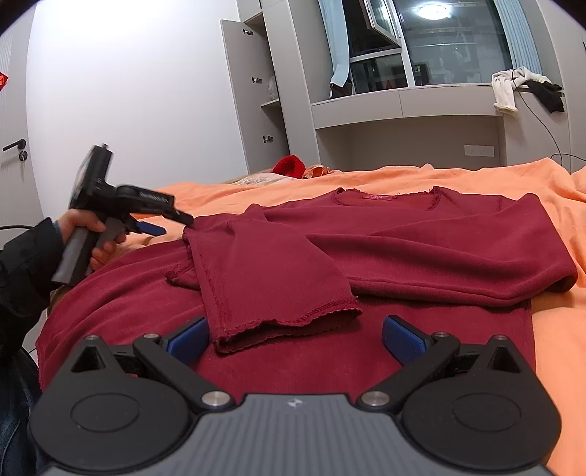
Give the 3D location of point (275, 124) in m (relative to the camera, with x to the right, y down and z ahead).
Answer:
(-0.187, -1.205, 2.258)

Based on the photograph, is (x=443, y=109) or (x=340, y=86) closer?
(x=443, y=109)

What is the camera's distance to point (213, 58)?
1.683 m

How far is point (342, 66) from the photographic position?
1810 mm

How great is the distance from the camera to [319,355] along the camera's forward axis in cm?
13.6

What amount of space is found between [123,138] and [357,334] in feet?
6.076

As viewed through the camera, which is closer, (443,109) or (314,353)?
(314,353)

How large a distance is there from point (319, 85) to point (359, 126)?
52.9 centimetres

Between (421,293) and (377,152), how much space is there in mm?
2338

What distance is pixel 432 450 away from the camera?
4.2 centimetres

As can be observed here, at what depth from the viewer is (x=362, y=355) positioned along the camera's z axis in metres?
0.135

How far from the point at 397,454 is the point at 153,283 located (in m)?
0.270

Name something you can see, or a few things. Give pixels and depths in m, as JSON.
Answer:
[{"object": "folded sleeve cuff", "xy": [289, 322], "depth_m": 0.148}]

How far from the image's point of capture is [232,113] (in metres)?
1.928

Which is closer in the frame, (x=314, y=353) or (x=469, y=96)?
(x=314, y=353)

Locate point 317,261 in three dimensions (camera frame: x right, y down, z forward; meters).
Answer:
(0.016, 0.003, 0.199)

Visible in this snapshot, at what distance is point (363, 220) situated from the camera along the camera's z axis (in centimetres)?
30.8

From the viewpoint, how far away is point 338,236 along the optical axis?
0.804 feet
